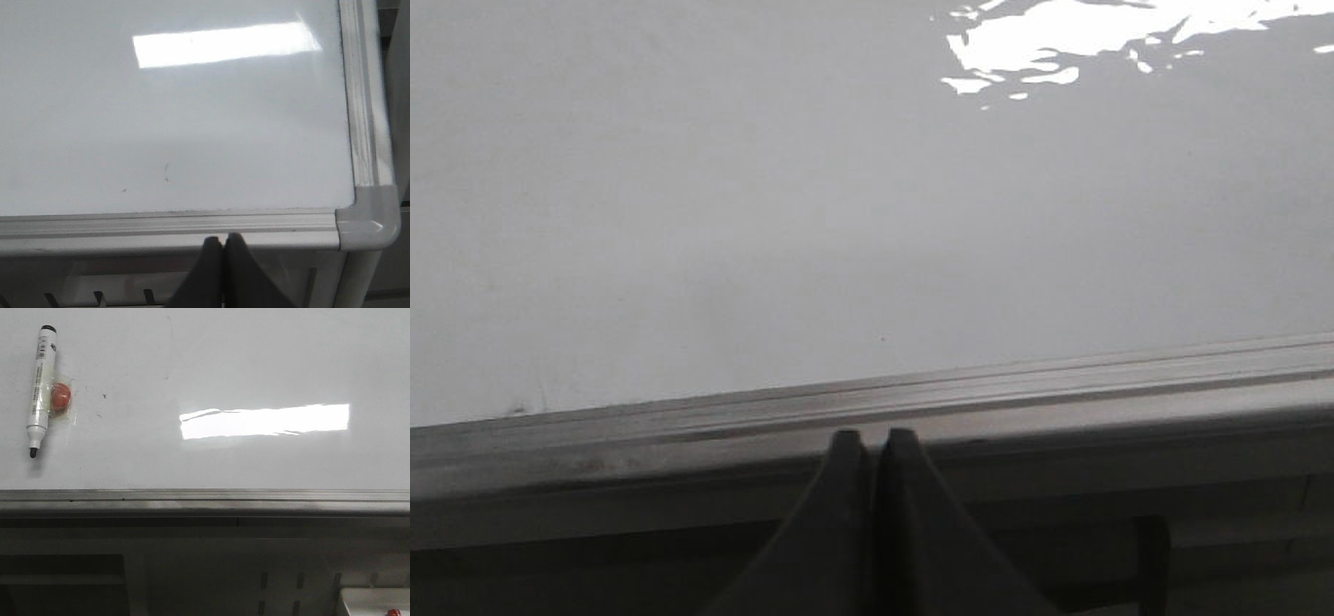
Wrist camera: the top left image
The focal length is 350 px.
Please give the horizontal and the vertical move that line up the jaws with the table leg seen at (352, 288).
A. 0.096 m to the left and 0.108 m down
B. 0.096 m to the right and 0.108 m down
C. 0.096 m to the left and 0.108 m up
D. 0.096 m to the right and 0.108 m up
B. 0.096 m to the right and 0.108 m down
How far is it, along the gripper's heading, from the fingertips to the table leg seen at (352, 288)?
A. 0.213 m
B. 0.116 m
B. 0.116 m
